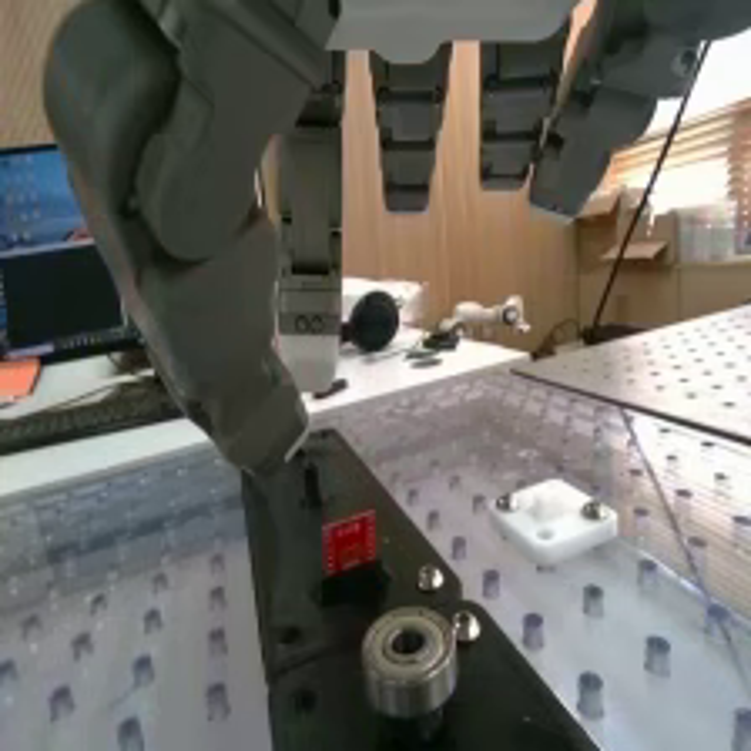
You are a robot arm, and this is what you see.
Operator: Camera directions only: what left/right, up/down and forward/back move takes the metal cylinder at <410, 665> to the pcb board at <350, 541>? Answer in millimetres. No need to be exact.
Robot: 18 mm left / 7 mm up / 55 mm forward
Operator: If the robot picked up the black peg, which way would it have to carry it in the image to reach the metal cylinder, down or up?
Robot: down
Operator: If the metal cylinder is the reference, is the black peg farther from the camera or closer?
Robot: farther
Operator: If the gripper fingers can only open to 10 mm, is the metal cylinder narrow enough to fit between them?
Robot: nope
